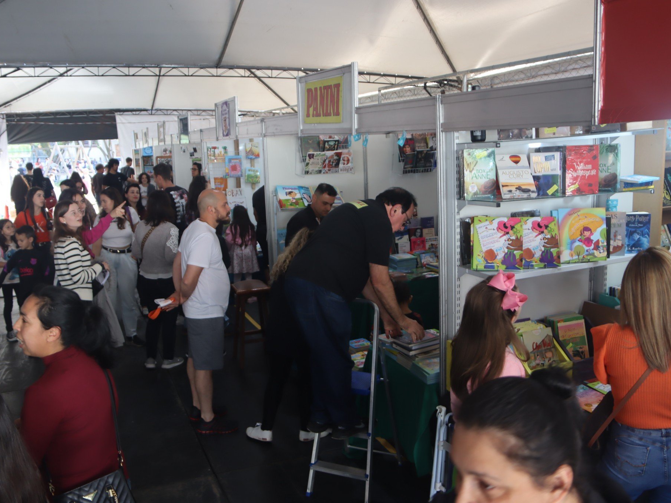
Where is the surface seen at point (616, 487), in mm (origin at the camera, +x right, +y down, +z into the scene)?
(531, 446, 1018)

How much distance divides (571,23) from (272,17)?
459cm

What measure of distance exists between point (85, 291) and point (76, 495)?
8.46ft

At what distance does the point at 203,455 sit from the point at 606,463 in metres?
2.30

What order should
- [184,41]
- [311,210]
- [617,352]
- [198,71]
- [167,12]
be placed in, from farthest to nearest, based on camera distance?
[198,71] → [184,41] → [167,12] → [311,210] → [617,352]

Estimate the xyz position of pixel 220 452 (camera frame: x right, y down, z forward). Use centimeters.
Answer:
(-71, 124, 330)

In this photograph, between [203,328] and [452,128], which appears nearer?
[452,128]

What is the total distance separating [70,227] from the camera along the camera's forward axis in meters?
3.90

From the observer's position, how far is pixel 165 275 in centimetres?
435

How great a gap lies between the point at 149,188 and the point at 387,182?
572 cm

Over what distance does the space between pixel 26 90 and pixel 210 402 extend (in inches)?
533

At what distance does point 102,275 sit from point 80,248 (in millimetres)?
413

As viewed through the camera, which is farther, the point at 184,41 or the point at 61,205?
the point at 184,41

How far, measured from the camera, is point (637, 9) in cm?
181

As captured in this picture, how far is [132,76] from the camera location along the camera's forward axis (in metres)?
12.6

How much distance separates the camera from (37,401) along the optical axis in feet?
5.33

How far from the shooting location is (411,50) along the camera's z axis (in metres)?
9.97

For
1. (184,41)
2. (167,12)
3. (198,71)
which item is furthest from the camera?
(198,71)

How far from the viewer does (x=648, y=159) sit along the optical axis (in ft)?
10.3

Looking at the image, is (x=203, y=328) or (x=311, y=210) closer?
(x=203, y=328)

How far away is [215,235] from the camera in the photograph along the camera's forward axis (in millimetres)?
3316

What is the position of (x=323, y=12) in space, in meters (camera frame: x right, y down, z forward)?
(-0.19, -3.68, 8.26)

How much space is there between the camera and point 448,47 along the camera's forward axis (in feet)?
31.5
